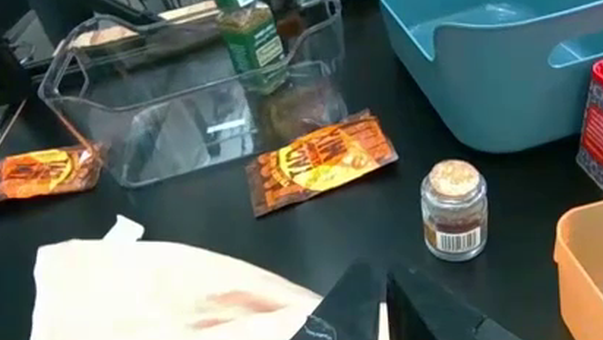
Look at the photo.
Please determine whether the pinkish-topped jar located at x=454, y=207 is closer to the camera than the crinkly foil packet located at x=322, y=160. Yes.
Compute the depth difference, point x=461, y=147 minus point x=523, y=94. 72 mm.
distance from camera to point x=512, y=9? 517 mm.
